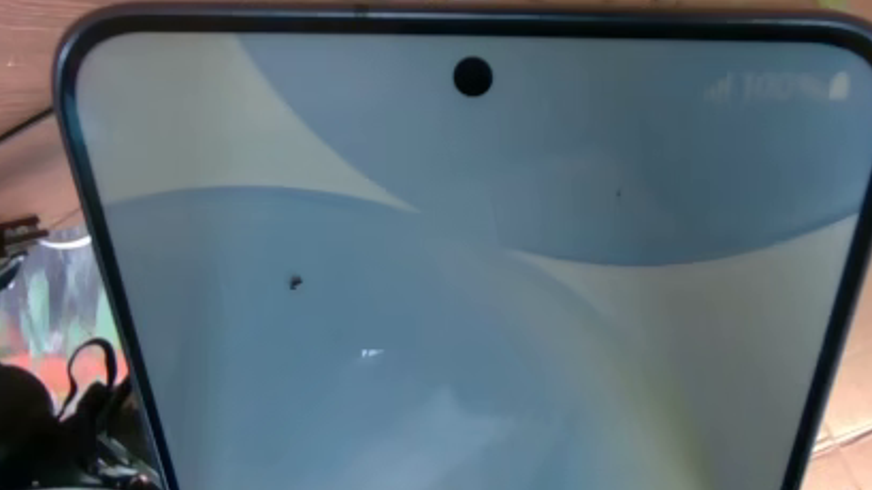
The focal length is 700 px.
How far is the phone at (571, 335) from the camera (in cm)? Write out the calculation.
Physical size: about 7.4 cm
Endpoints: (122, 335), (845, 335)
Size in the image = 845 - 122 = 723 px
Distance = focal length * physical size / size in the image = 700 * 7.4 / 723 = 7.2 cm
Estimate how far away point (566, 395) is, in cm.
7.5
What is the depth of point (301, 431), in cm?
7.7
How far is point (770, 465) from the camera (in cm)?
7.8
